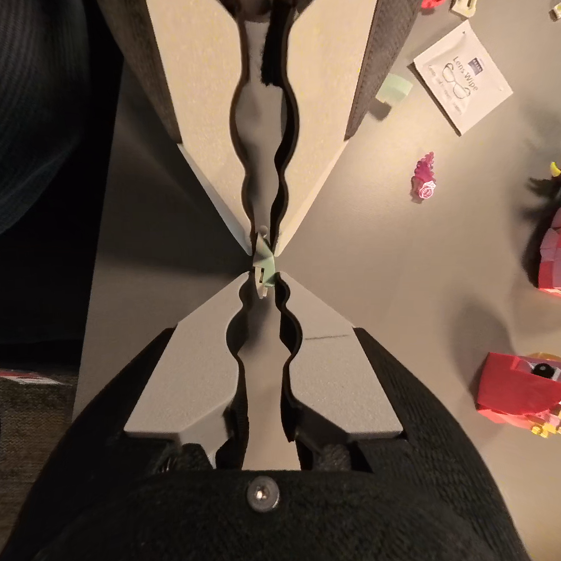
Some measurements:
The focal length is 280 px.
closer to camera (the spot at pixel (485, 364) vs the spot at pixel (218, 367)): The spot at pixel (218, 367)
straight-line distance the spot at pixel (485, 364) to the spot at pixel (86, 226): 31 centimetres
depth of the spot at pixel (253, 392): 15 centimetres
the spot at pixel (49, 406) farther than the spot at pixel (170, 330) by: 59 centimetres
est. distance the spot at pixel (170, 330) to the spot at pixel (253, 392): 8 centimetres
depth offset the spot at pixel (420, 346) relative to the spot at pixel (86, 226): -5 centimetres
